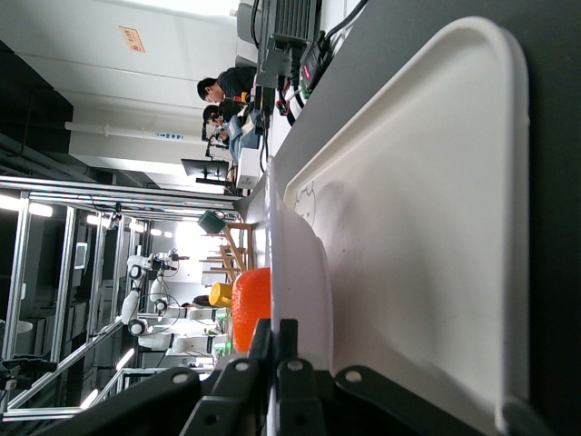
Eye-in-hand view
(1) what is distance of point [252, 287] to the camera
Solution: Around 21.2 centimetres.
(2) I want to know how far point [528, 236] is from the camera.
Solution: Around 10.1 centimetres.
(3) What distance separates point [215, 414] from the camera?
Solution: Around 8.9 centimetres.
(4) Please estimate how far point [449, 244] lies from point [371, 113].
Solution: Around 10.0 centimetres.
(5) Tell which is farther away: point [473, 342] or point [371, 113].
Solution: Point [371, 113].
